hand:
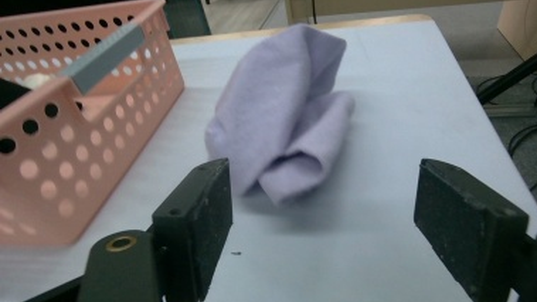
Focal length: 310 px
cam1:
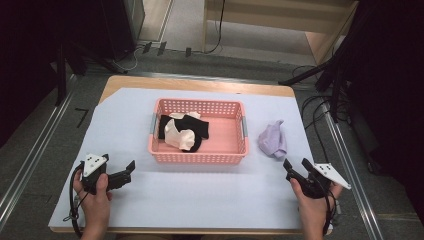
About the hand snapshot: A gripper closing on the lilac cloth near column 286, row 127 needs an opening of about 8 cm.
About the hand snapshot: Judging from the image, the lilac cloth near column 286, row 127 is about 13 cm long.
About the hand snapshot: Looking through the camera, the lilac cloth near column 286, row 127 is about 18 cm away.
